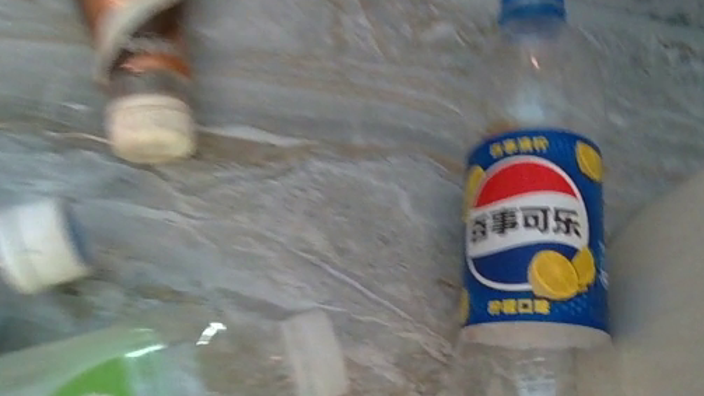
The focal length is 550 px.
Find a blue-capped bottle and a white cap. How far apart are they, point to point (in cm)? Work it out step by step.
Blue-capped bottle: pixel (535, 294), depth: about 19.2 cm
White cap: pixel (34, 238), depth: about 17.9 cm
Gap across the image: about 17.0 cm
Depth gap = 19.2 - 17.9 = 1.3 cm
Distance = sqrt(gap across the image^2 + depth gap^2) = sqrt(17.0^2 + 1.3^2) = 17.0 cm
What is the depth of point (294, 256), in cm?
23.9
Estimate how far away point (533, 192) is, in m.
0.204
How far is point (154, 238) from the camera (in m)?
0.230
